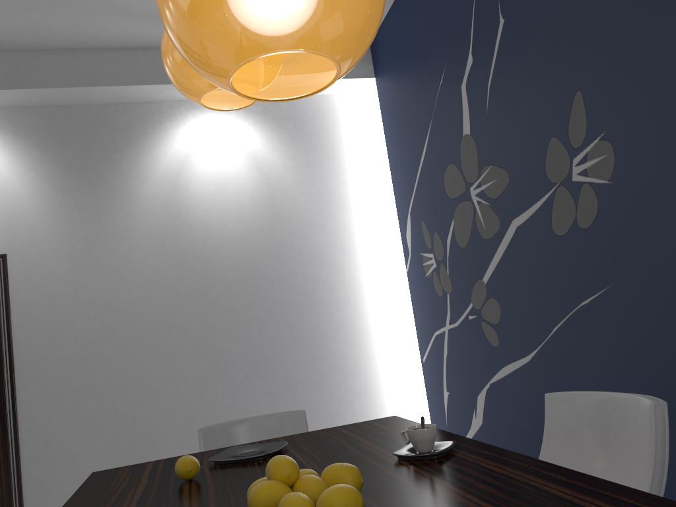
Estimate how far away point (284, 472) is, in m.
1.20
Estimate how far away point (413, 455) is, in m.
1.56
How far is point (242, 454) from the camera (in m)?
1.91
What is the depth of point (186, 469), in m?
1.64
